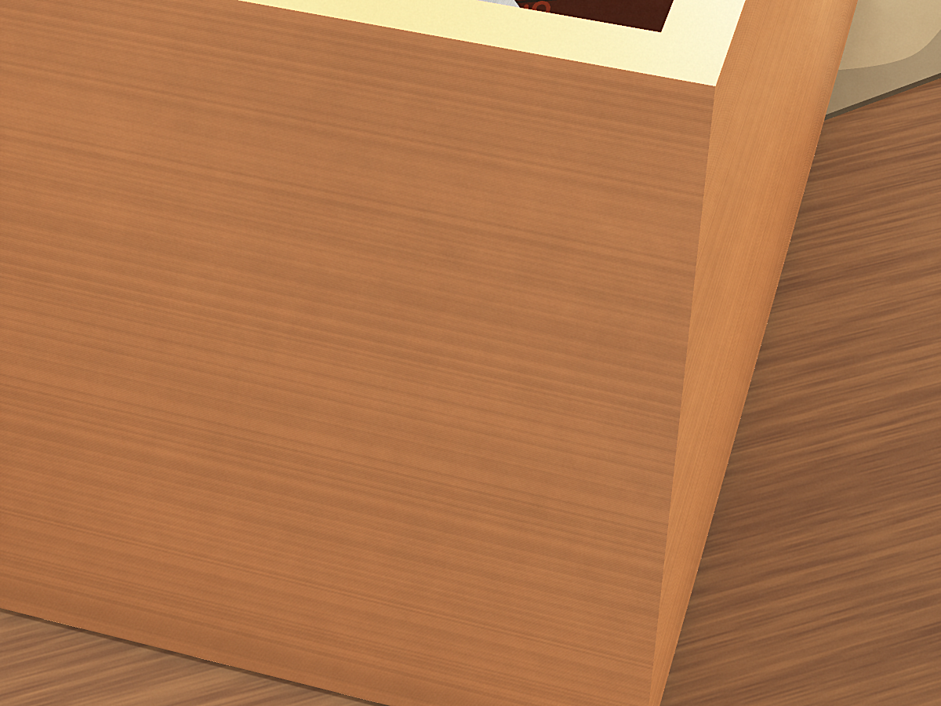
Operator: Guess how far the spot at pixel column 154, row 234 is from the lens. (Unit: cm) Number only.
Robot: 44.0
Operator: Distance of the spot at pixel column 703, row 332 relative to the spot at pixel column 646, row 539? (Unit: cm) Number only.
Robot: 5.1
Operator: I'd like the distance from the camera to the spot at pixel column 646, row 539. (Unit: cm) Number only.
Robot: 46.2
Operator: Give me the range from the camera to the spot at pixel column 95, row 566. (Unit: cm) Number only.
Robot: 53.4
Operator: camera to the spot at pixel column 648, row 691 distance pls
(Unit: cm) Number only.
Robot: 50.1
Operator: Depth of the spot at pixel column 703, row 332 from the viewer? (Unit: cm) Number only.
Robot: 44.4
